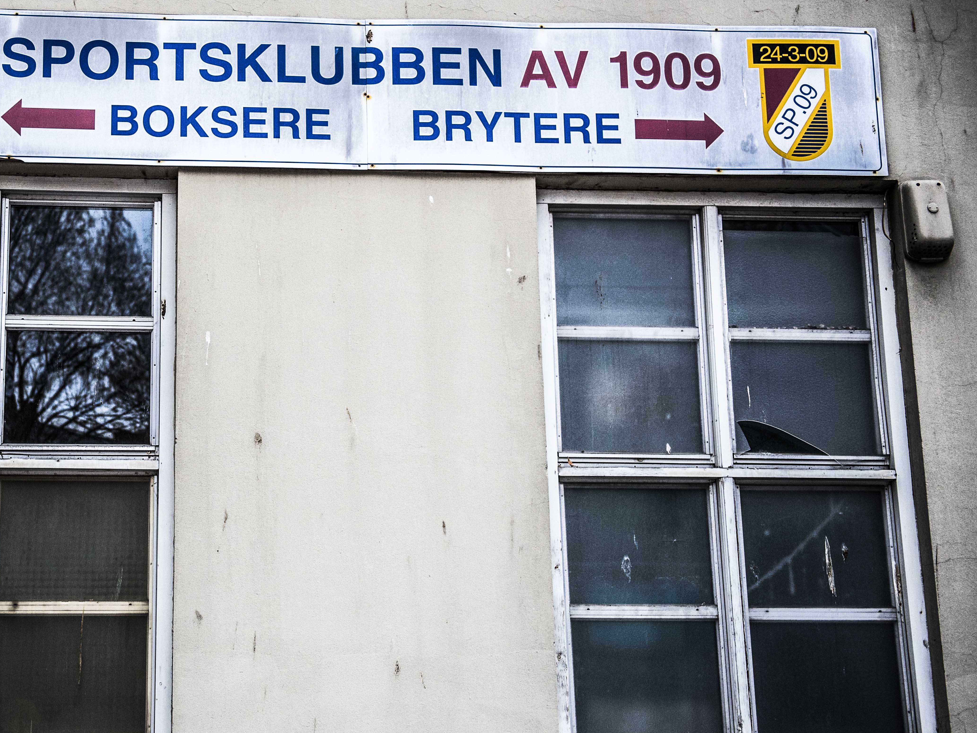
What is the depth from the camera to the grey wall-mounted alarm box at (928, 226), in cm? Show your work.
Opposite edges: (917, 180), (933, 262)
Real size across the line of sight ~ 30.7 cm
Size in the image = sqrt((933 - 917)**2 + (262 - 180)**2) = 84 px
Focal length ~ 970 px
Distance from the camera = focal length * real size / size in the image = 970 * 30.7 / 84 = 354.5 cm
